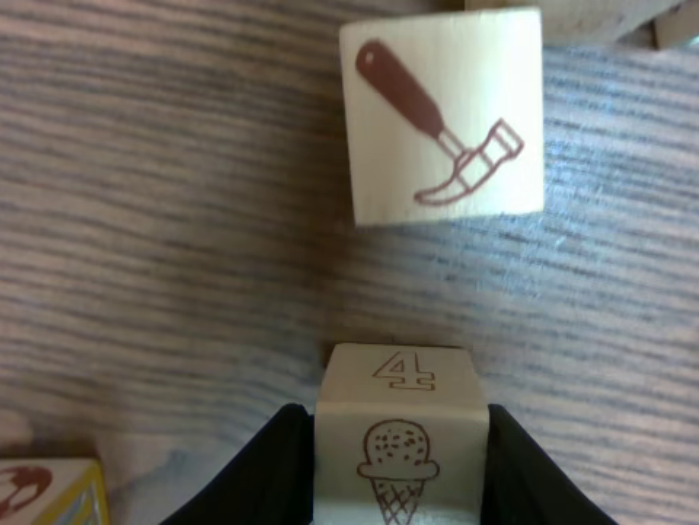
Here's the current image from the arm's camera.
Depth comparison of the spot at (430,115) and the spot at (377,226): the farther is the spot at (377,226).
The spot at (67,25) appears at a camera distance of 10.4 cm.
The range from the camera to the spot at (93,130) is 10.7 cm.
Measured in 3D, the distance from the spot at (430,115) to the spot at (366,496) is 6.4 cm.
As the crow flies, the spot at (682,323) to the spot at (12,232) is 15.4 cm.
